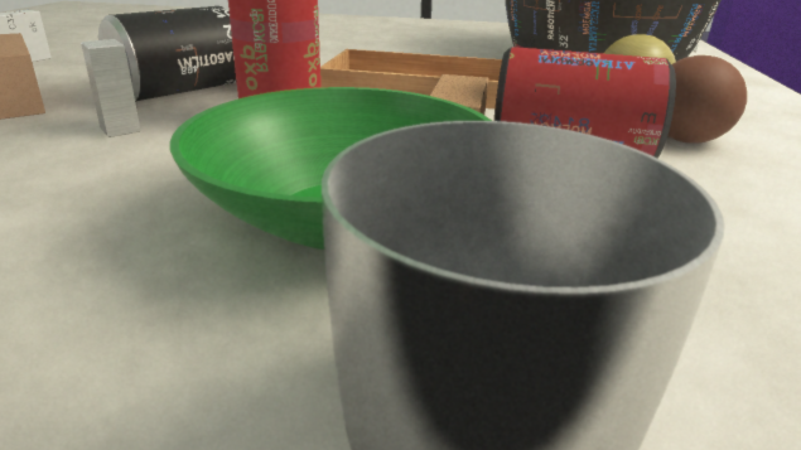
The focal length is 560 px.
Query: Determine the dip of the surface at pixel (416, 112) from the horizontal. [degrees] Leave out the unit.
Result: 59
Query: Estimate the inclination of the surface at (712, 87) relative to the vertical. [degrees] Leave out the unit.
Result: 31
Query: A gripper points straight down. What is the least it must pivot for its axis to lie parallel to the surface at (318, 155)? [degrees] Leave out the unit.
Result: 49
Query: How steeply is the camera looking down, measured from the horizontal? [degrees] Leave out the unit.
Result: 29
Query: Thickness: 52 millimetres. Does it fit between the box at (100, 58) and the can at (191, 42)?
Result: No
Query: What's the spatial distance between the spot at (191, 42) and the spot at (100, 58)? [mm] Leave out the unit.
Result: 107
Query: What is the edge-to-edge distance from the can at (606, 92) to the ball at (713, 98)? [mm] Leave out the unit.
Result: 14
